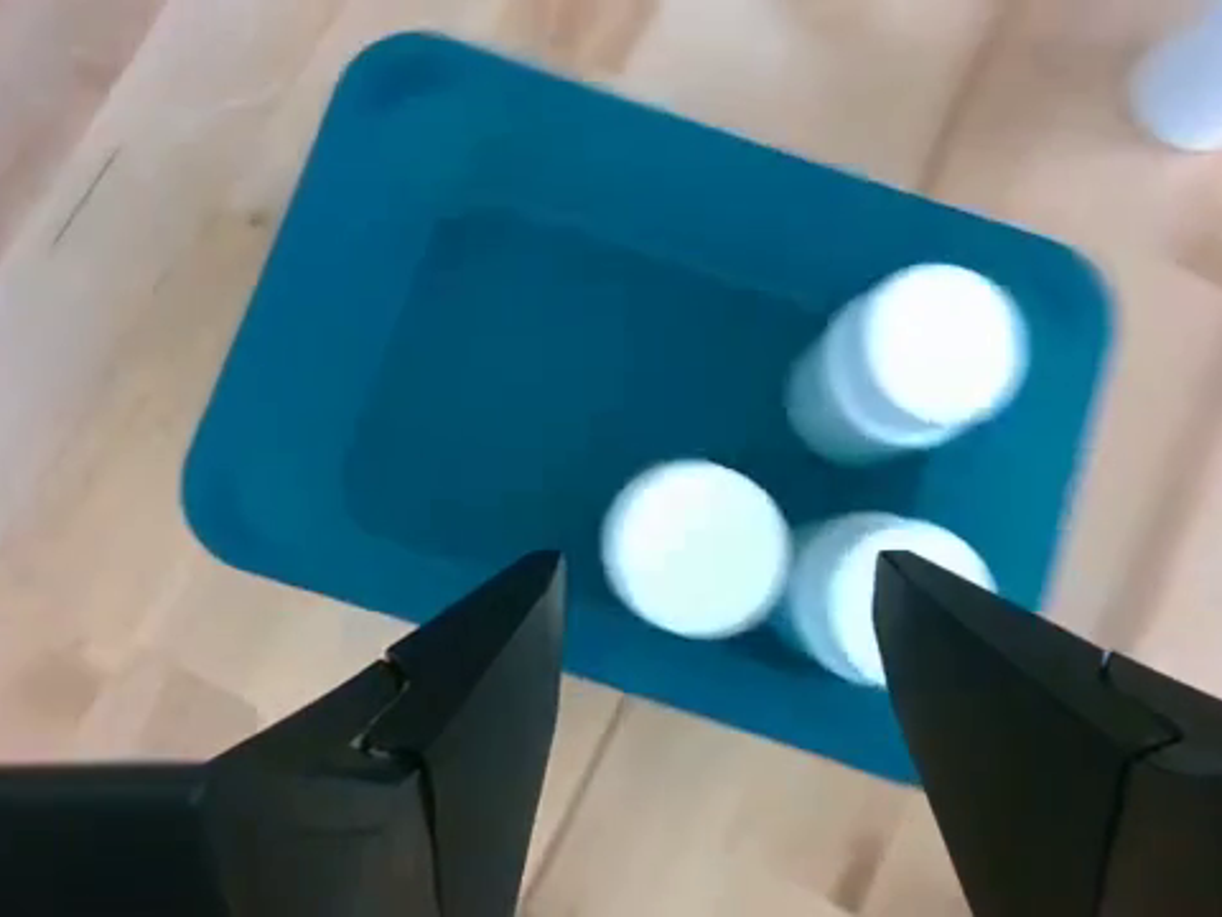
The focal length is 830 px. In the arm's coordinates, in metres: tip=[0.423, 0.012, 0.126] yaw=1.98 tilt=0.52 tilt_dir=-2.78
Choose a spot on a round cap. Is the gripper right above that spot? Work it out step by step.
Round cap: at (696, 531)
Where the gripper would land: (703, 591)
Gap right in the picture ≈ -0.001 m
Gap up in the picture ≈ 0.012 m
Picture right, in the arm's axes = (cos(yaw), sin(yaw)) = (cos(1.98), sin(1.98)) = (-0.398, 0.917)
Picture up, in the arm's axes = (-sin(yaw), cos(yaw)) = (-0.917, -0.398)
Move = gap right × picture right + gap up × picture up = -0.001 × (-0.398, 0.917) + 0.012 × (-0.917, -0.398) = (-0.011, -0.006) m
New position = tip + move = (0.423, 0.012) + (-0.011, -0.006) = (0.412, 0.006) m
Distance to move = √((-0.011)² + (-0.006)²) = 0.013 m
Lined up (within 0.02 m)? 0.013 < 0.02, so yes
